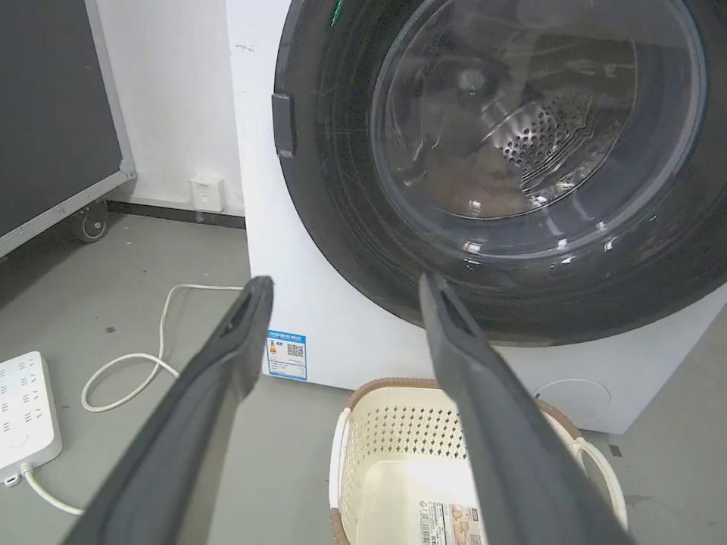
How far away does the spot at (185, 141) sit from the point where this was shot?
Answer:
Approximately 1034 millimetres.
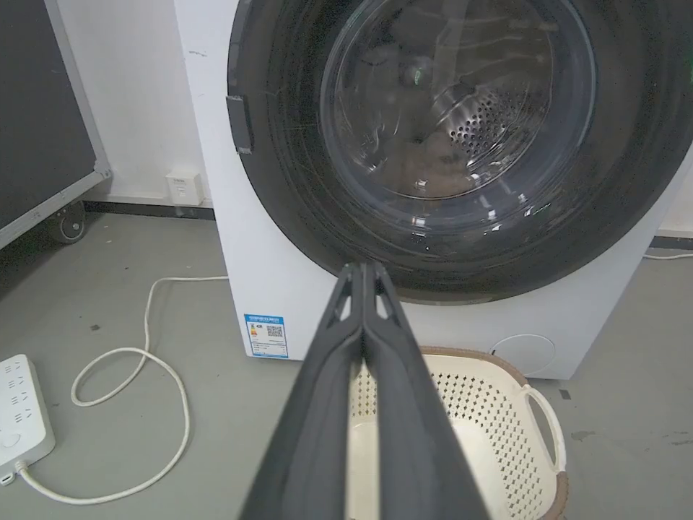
How far away does the spot at (559, 174) sit from the point where this was shot?
Answer:
Approximately 405 millimetres.
